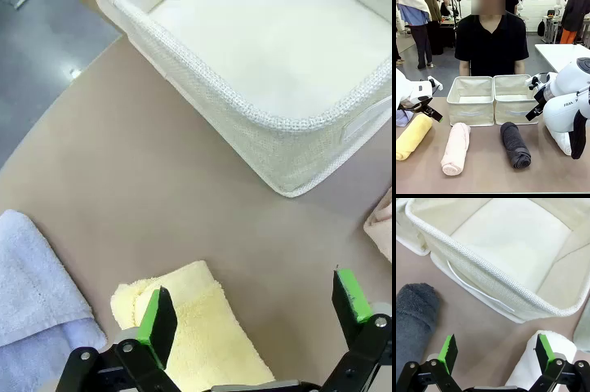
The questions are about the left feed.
Q: Please determine whether pixel [33, 246] is closer to the camera than the lavender towel at [15, 302].
A: no
Q: Does pixel [60, 196] sit beyond the 50 cm mark from the camera?
A: no
Q: does the camera sit more than 40 cm from the yellow towel at [191, 327]
A: no
Q: For this photo, is pixel [255, 253] or pixel [377, 318] closer to the camera?
A: Pixel [377, 318] is closer.
Q: What is the depth value of pixel [310, 170] in centimeters?
A: Roughly 19.4 cm.
Q: Let me know the depth of pixel [104, 64]. Use centimeters.
A: The camera is 32.0 cm from pixel [104, 64].
